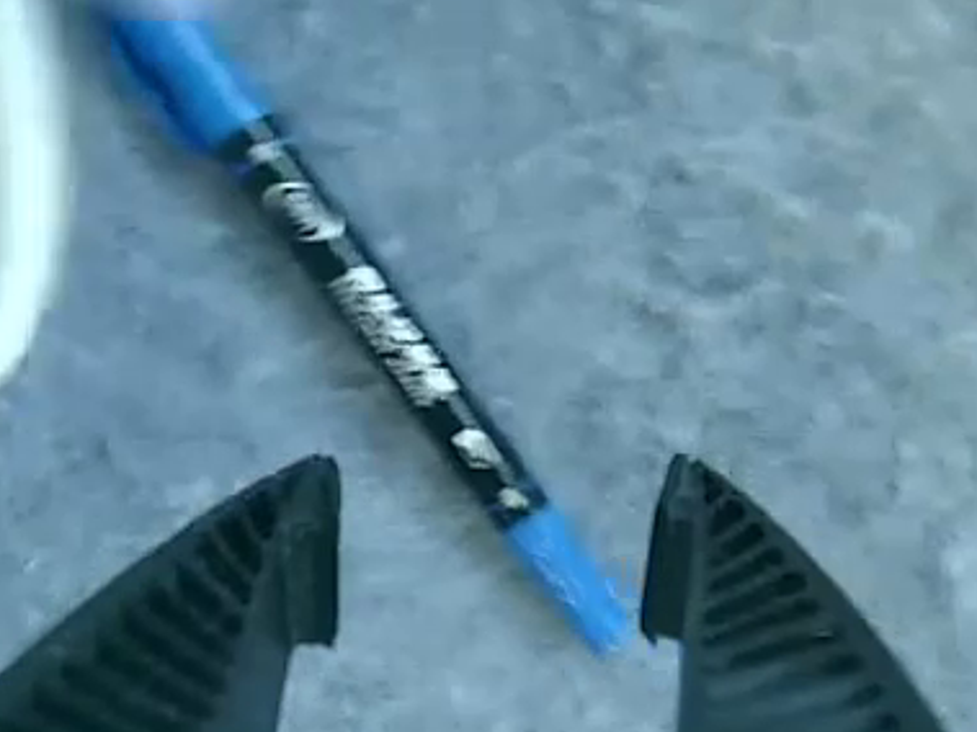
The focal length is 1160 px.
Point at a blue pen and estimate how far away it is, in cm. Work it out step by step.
Position in the image: (212, 106)
Endpoints: (142, 18), (627, 624)
Apparent span = sqrt((627 - 142)^2 + (624 - 18)^2) = 776 px
True span: about 12.6 cm
Depth = focal length * true span / apparent span = 1160 * 12.6 / 776 = 18.8 cm
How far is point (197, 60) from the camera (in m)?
0.187
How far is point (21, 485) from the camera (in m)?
0.186
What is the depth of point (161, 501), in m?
0.187
